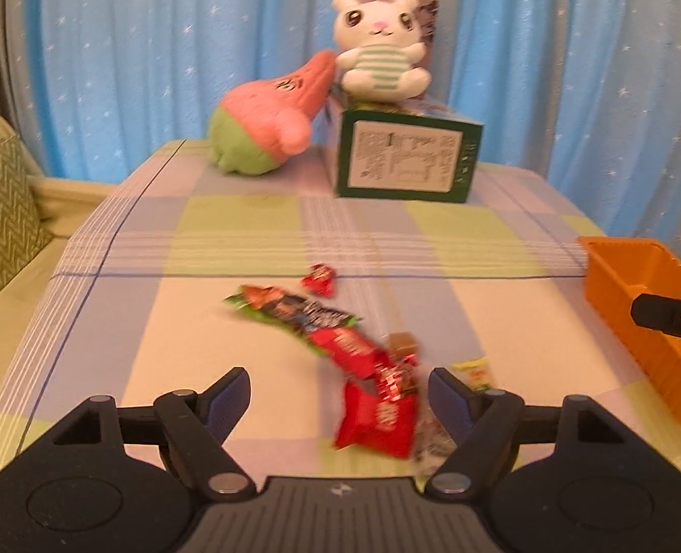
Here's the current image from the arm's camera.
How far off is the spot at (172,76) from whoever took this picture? 0.805 meters
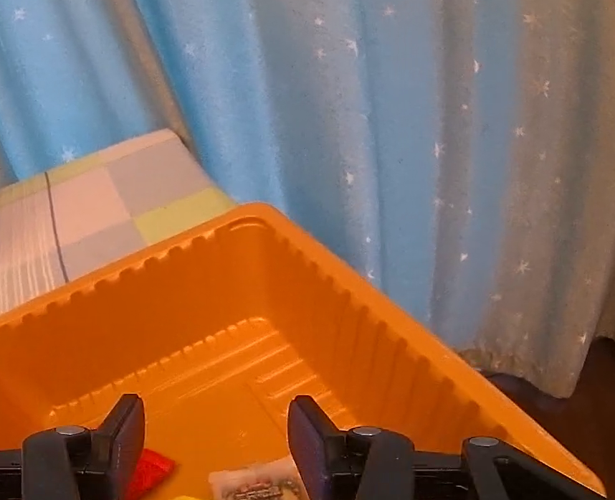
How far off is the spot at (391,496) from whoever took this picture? 0.074 meters
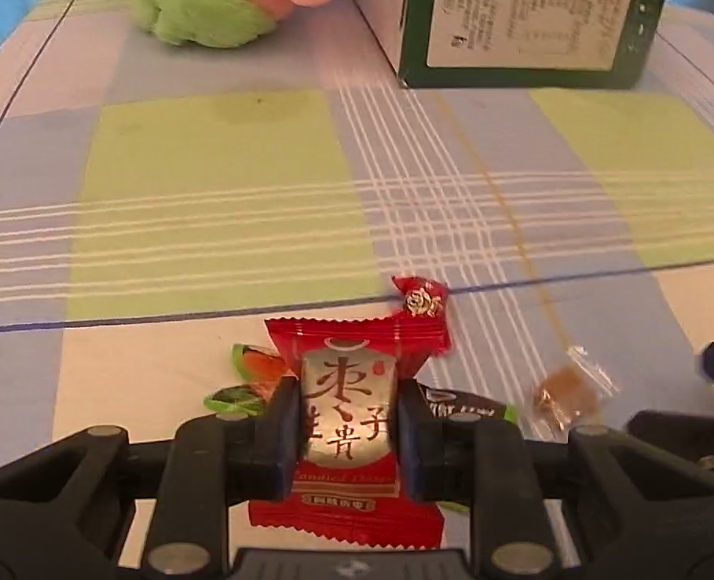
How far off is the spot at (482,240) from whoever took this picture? 0.297 meters
